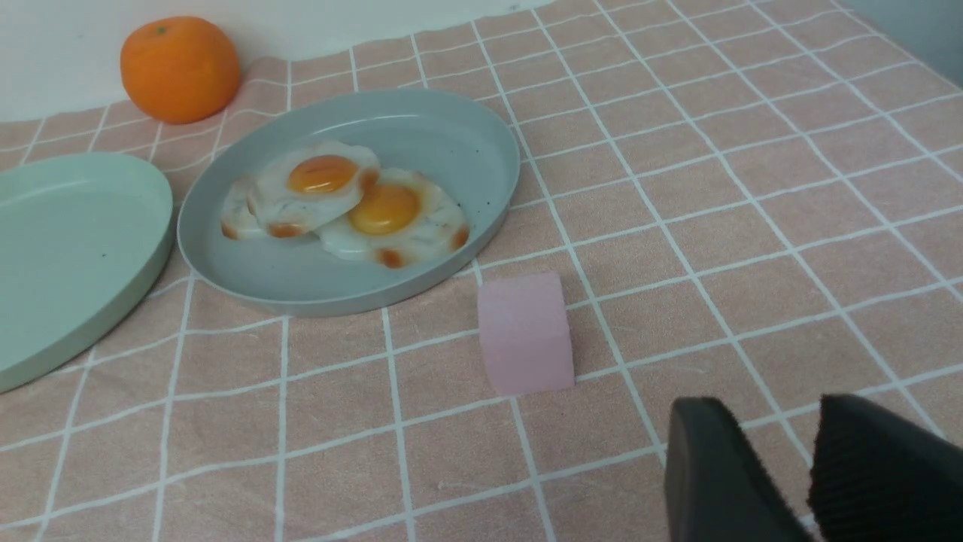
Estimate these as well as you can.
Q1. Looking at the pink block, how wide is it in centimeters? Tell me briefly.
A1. Probably around 3.5 cm.

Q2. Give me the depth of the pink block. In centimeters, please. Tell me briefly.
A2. About 26.7 cm.

